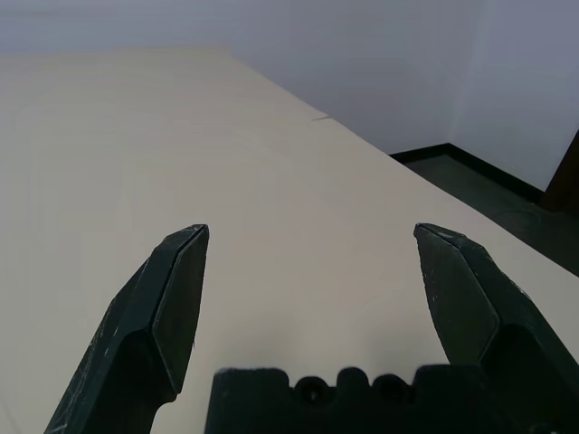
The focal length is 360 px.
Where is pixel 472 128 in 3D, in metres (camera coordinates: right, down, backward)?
(0.912, -0.427, -1.696)

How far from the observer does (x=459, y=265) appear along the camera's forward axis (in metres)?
0.09

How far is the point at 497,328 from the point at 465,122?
1904mm

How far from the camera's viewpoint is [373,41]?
1.26m

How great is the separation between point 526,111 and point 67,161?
170.9 centimetres

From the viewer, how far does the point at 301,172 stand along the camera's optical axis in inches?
14.10

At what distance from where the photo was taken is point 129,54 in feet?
2.74

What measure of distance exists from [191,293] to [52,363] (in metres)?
0.14

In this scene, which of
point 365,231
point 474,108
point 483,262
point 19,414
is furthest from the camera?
point 474,108

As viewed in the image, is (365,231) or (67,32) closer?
(365,231)

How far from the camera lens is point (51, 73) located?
67.5cm

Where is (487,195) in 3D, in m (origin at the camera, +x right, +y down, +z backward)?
(0.972, -0.104, -1.681)

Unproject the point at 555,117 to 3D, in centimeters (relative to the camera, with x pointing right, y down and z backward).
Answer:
(108.6, -39.6, -139.8)

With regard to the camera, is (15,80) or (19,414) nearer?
(19,414)

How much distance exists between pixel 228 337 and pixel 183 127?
1.083ft

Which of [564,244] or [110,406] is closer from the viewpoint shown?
[110,406]

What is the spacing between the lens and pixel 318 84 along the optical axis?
1.25 m

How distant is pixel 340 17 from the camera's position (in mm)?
1146

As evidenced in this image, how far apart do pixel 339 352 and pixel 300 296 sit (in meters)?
0.04

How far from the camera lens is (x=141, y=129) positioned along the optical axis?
44.6cm

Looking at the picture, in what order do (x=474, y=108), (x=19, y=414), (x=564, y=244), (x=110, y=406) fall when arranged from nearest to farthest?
(x=110, y=406) < (x=19, y=414) < (x=564, y=244) < (x=474, y=108)

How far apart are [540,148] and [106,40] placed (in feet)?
5.39

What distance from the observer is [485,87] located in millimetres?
1579
